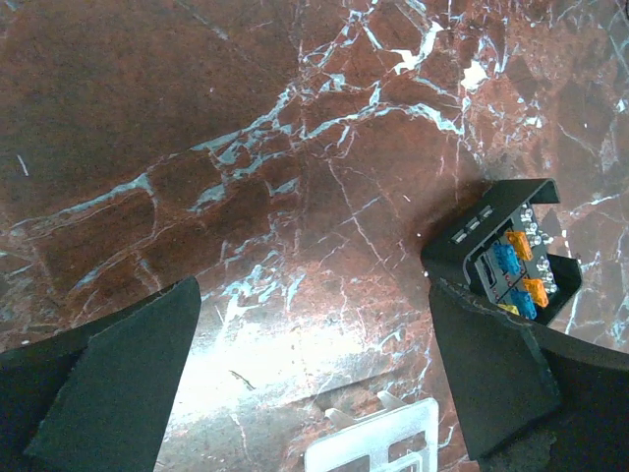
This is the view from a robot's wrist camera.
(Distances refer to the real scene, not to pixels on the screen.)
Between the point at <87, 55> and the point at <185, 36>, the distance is 3.7 centimeters.
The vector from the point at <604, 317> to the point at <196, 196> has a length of 35.8 centimeters.
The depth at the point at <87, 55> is 14.0 centimeters.
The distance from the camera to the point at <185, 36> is 15.4 centimeters.
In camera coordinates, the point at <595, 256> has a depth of 31.3 centimeters.
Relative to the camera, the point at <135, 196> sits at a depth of 15.3 centimeters.
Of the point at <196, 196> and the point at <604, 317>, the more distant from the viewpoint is the point at <604, 317>.
